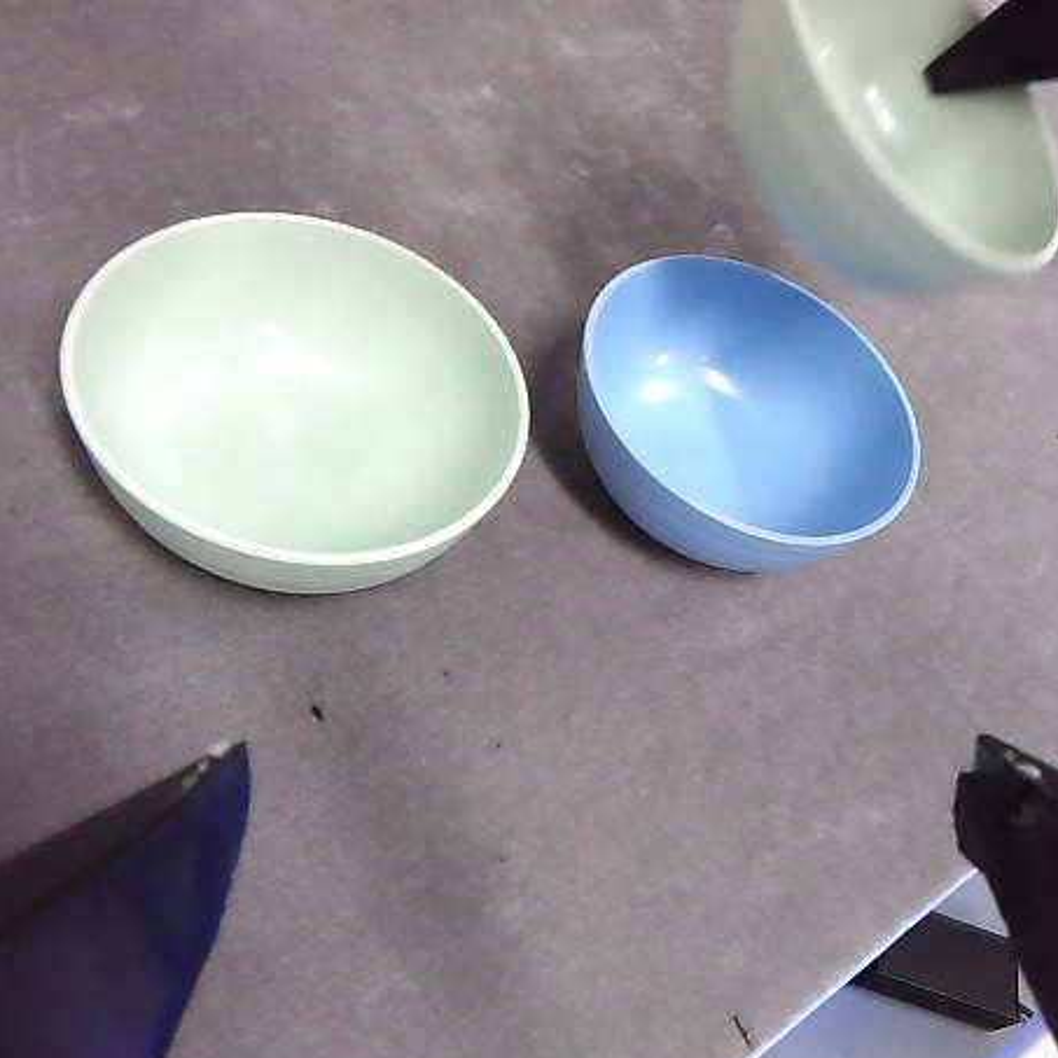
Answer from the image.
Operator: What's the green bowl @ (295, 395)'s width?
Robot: ~13.8 cm
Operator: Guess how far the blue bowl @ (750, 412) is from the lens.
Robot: ~45.2 cm
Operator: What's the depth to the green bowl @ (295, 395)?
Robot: ~37.7 cm
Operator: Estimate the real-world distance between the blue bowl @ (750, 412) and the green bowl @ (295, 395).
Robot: ~18.8 cm
